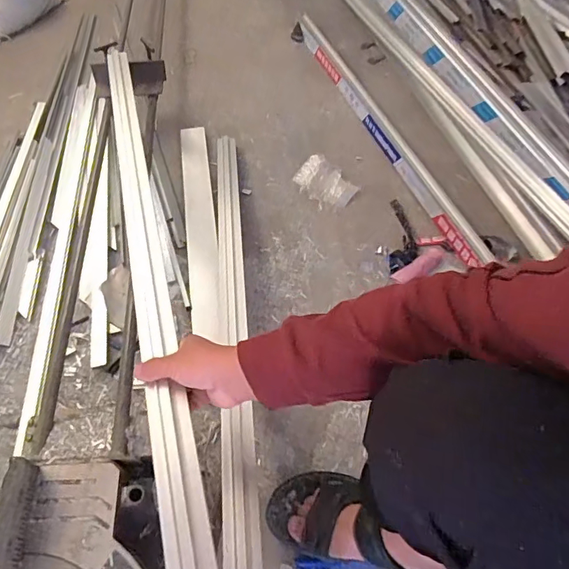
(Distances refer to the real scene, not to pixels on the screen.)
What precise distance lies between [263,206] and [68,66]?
0.828 m

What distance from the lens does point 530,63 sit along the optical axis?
132.9 centimetres

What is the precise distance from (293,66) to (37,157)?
0.741 meters

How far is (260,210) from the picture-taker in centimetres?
99.3

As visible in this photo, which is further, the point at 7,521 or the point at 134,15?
the point at 134,15

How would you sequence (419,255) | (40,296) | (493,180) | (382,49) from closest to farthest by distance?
(40,296) < (419,255) < (493,180) < (382,49)

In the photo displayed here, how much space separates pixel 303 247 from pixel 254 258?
10.5 centimetres

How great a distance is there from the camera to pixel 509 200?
3.320ft

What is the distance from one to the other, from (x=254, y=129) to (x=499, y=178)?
0.569m

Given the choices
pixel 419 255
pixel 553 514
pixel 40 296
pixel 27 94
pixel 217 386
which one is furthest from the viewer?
pixel 27 94

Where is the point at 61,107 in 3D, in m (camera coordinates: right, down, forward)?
(-0.610, -0.487, 1.145)

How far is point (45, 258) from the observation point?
2.929ft

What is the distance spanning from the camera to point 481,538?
321mm

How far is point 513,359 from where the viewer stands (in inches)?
14.00

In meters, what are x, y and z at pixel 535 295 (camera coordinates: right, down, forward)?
(0.169, 0.005, 0.342)

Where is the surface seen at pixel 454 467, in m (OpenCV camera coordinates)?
(0.113, 0.122, 0.346)

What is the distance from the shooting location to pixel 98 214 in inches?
37.22

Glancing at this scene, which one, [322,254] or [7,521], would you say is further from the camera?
[322,254]

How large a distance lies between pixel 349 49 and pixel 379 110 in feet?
1.072

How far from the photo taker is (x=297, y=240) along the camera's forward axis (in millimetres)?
962

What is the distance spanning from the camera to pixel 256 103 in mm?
1177

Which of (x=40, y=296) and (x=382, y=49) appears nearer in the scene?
(x=40, y=296)

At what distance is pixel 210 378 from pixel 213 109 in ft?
2.916
